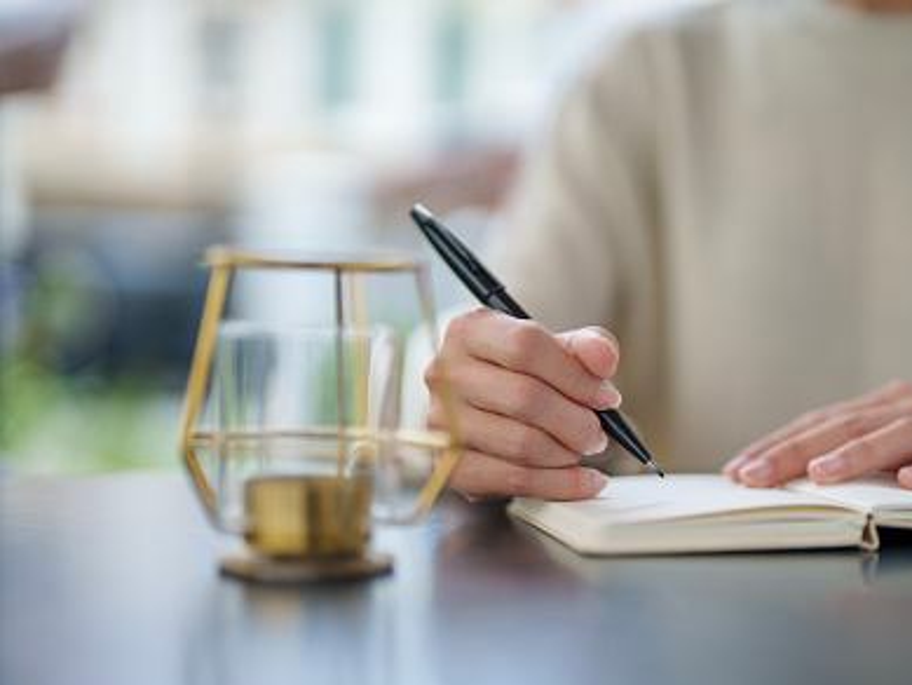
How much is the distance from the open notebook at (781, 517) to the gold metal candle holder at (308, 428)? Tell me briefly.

170 mm or so.

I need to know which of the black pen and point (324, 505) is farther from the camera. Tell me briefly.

That's the black pen.

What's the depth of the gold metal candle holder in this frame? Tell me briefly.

About 621 mm from the camera.

